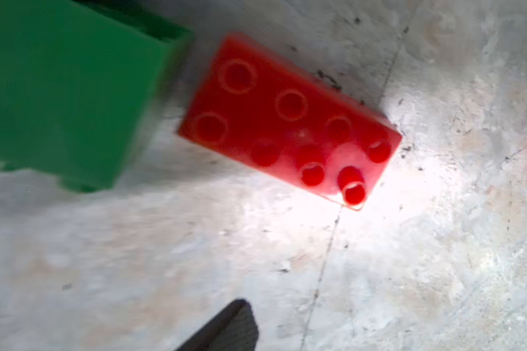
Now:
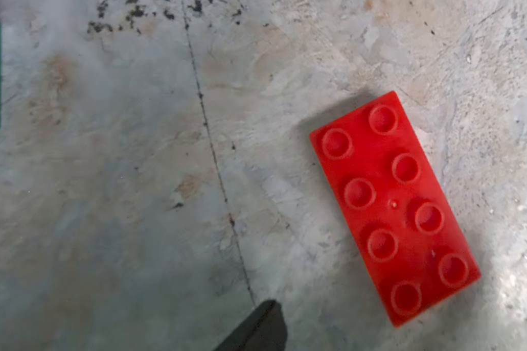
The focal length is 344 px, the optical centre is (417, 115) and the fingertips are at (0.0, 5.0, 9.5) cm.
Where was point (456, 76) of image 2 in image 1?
[500, 261]
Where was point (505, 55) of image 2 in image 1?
out of view
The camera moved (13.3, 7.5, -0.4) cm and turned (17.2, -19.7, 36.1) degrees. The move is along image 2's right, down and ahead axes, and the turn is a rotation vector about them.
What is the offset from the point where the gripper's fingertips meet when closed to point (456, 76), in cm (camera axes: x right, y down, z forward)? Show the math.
In image 1: (500, 261)
Lens distortion: small
Without the rotation = (500, 261) rotated by (-17.2, 19.7, -36.1) degrees = (818, 287)
Shift in x = 818 - 456 = 362 px
Pixels from centre = 818 - 417 = 401 px
Depth = (focal length × move right - pixels from centre × move ahead) / shift = (344 × 13.3 - 401 × (-0.4)) / 362 = (4575.2 - (-160.4)) / 362 = 4735.6 / 362 = 13.1 cm
Right of the camera = (x - centre x) × depth / focal length = (456 - 417) × 13.1 / 344 = 1.5 cm
Down from the camera = (y - centre y) × depth / focal length = (76 - 115) × 13.1 / 344 = -1.5 cm
From the fingertips = (right, down, depth) - fingertips = (1.5, -1.5, 13.1) - (0.0, 5.0, 9.5) = (1.5, -6.5, 3.6) cm
Between the fingers? no
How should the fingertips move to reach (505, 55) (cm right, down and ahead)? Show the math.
In image 1: out of view, so can't triangulate
Estimated depth ≈ 13.8 cm
Right of the camera = (x - centre x) × depth / focal length = (505 - 417) × 13.8 / 344 = 3.5 cm
Down from the camera = (y - centre y) × depth / focal length = (55 - 115) × 13.8 / 344 = -2.4 cm
From the fingertips = (right, down, depth) - fingertips = (3.5, -2.4, 13.8) - (0.0, 5.0, 9.5) = (3.5, -7.4, 4.3) cm
Between the fingers? no
